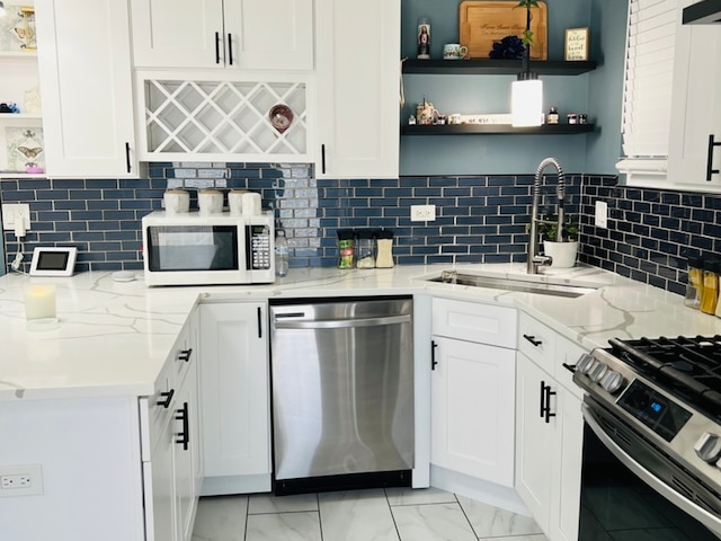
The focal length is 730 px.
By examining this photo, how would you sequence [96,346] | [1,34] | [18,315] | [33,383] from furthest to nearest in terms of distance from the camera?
[1,34] → [18,315] → [96,346] → [33,383]

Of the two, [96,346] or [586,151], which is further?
[586,151]

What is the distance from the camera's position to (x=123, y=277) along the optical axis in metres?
3.29

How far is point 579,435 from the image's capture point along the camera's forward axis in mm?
2281

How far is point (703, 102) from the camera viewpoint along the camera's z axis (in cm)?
219

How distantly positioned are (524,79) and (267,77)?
113cm

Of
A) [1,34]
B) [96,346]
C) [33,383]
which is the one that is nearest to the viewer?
[33,383]

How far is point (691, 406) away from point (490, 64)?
7.35 ft

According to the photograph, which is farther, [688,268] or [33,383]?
[688,268]

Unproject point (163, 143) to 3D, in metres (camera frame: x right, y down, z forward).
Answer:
(-0.87, -0.56, 3.23)

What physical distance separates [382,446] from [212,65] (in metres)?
1.81

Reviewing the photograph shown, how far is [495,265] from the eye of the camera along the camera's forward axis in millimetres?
3684

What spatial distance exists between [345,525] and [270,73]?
1.95 m

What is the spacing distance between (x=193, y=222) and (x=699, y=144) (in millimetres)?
1961

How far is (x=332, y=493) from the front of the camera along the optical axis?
3.22 m

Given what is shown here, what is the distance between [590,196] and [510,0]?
103 cm

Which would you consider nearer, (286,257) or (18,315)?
(18,315)

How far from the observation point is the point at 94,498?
5.99 feet

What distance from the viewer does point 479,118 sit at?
3.53m

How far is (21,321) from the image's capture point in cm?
247

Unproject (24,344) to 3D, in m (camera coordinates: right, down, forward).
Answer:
(-1.00, 0.22, 2.15)

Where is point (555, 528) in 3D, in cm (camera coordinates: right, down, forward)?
(67, 88, 248)

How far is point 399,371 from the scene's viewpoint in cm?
312
